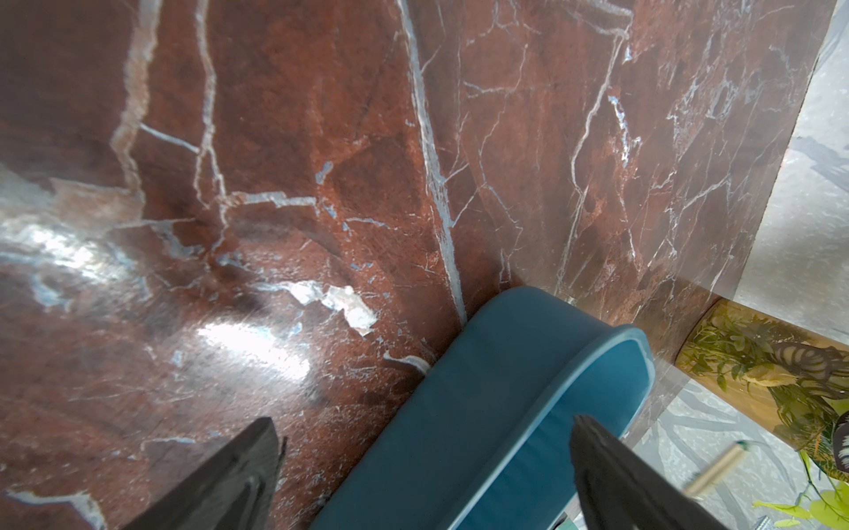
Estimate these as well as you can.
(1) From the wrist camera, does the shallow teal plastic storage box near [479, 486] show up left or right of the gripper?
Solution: Right
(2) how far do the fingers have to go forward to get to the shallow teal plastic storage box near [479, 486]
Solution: 0.009m
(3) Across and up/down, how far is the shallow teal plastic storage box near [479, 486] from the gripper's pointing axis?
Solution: Right 0.024m, down 0.045m
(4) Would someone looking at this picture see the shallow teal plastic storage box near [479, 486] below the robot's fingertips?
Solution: Yes
